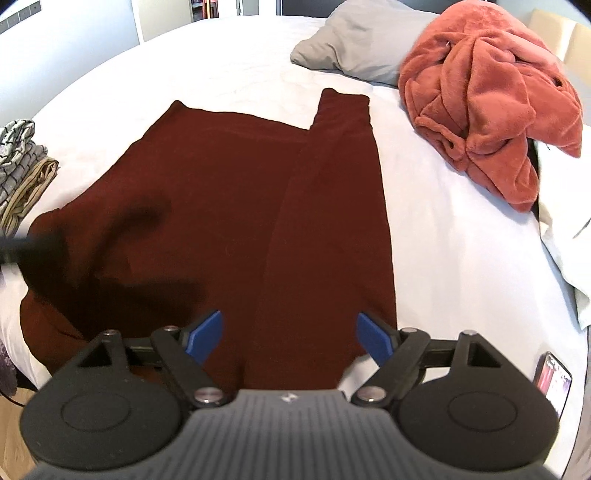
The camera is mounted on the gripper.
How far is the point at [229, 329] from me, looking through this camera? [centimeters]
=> About 22.3 cm
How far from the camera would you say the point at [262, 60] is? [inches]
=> About 23.9 in
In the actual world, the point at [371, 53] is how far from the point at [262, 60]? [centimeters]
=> About 28.5 cm
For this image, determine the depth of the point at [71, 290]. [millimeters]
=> About 227 mm
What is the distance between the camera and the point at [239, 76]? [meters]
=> About 0.536 m
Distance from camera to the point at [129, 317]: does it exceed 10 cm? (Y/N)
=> Y
